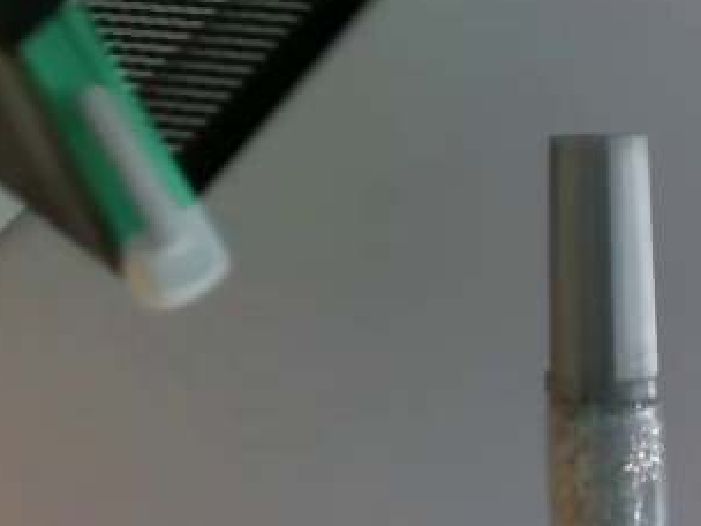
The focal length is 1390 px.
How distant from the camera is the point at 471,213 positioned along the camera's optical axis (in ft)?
1.363

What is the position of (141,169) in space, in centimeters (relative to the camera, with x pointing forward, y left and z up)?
(21.2, 3.2, 1.4)

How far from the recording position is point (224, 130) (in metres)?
0.237

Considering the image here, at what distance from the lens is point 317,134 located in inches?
16.86

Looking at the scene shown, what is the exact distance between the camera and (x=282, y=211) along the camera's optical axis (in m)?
0.419

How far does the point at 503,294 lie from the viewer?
405 millimetres

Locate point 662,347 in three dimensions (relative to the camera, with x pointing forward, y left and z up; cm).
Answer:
(39.6, -8.6, -2.3)

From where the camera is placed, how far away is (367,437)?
389mm

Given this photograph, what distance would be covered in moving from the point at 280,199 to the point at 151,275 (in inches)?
7.95

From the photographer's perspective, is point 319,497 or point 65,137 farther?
point 319,497

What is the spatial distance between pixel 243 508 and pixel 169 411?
0.035 m

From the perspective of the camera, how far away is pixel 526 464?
0.385 m

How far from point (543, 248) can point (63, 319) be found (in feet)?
0.464

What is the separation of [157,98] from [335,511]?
0.578 feet

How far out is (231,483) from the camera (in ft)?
1.263

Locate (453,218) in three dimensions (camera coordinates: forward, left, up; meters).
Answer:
(0.415, -0.030, 0.013)

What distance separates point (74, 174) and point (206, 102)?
0.128ft

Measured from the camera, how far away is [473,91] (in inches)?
17.03

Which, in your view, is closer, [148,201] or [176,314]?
[148,201]

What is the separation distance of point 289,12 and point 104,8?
3.2cm

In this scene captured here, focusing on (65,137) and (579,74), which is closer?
(65,137)
